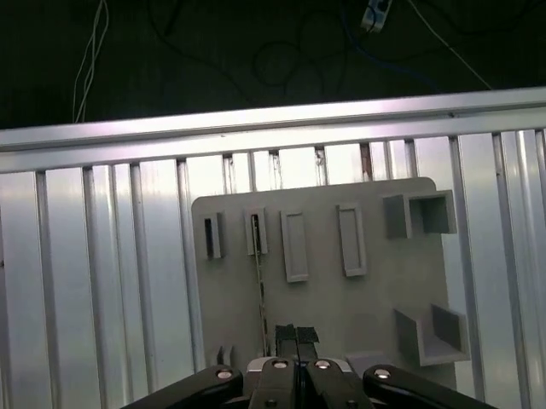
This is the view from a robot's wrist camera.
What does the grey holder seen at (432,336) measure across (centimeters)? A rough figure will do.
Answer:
My estimate is 5 cm.
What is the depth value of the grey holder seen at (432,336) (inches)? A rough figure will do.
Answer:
It's about 11 in away.
